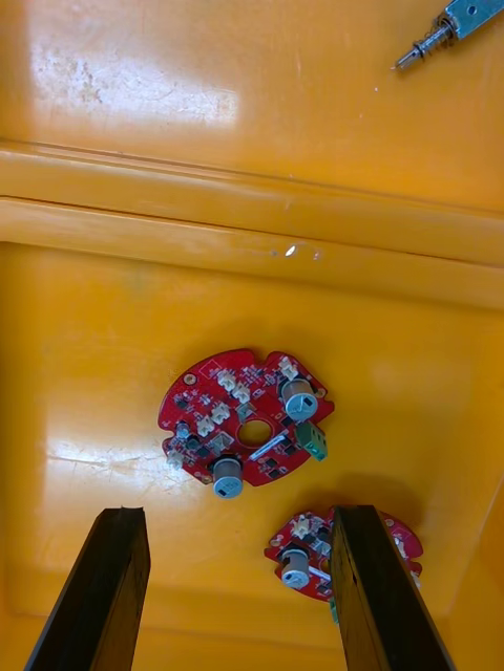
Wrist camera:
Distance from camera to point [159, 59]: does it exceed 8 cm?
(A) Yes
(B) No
(A)
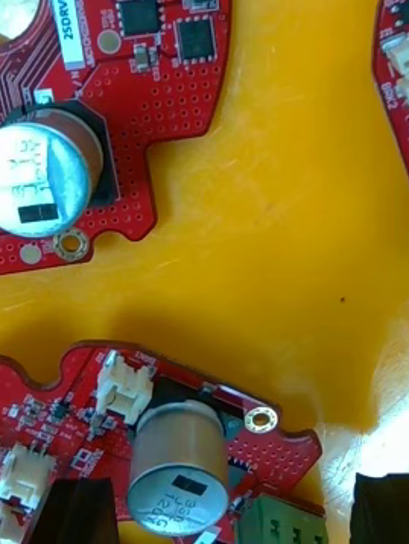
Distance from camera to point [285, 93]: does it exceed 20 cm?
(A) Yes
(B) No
(B)
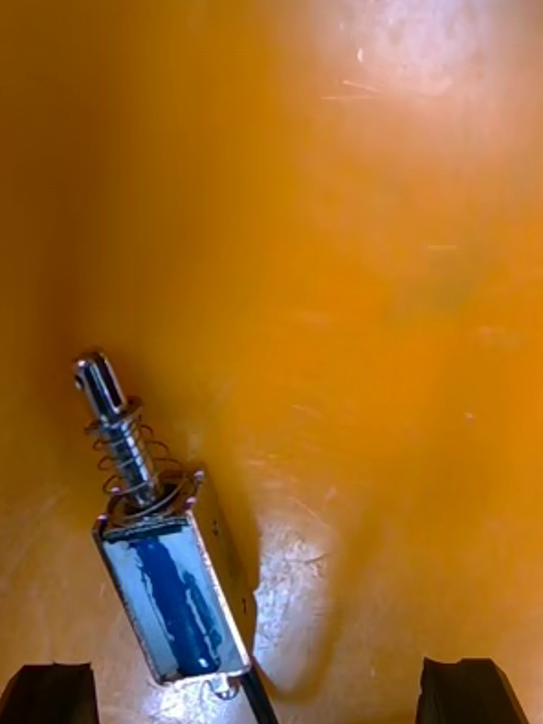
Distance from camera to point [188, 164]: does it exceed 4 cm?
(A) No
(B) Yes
(B)
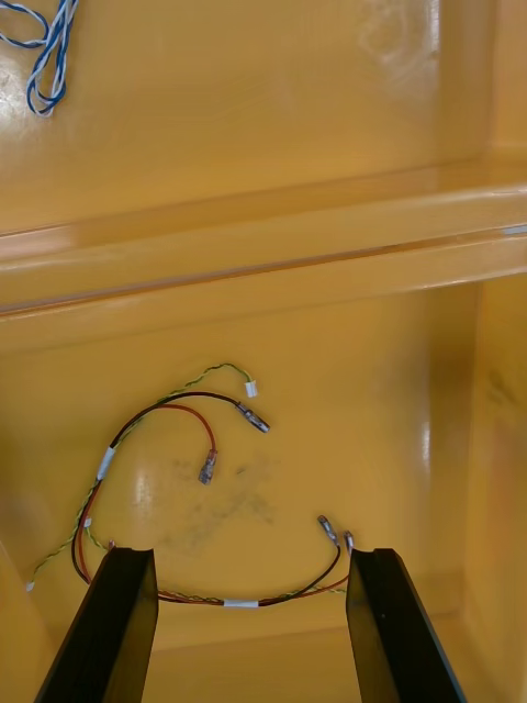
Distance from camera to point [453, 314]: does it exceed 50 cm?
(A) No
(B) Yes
(A)
